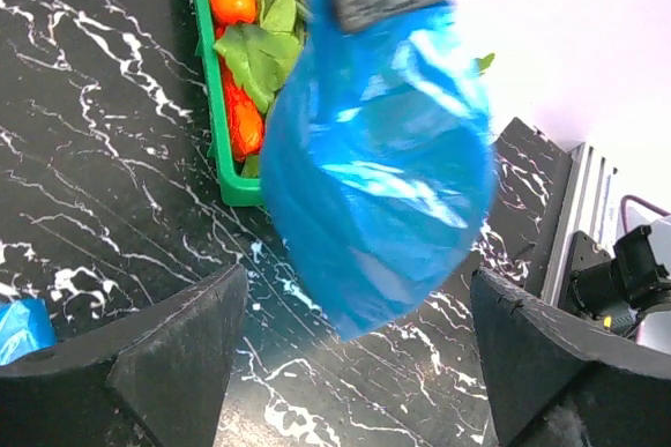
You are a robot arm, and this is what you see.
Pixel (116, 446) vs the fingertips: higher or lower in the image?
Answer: Lower.
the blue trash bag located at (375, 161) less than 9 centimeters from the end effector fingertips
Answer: Yes.
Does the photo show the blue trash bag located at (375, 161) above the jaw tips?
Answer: Yes.
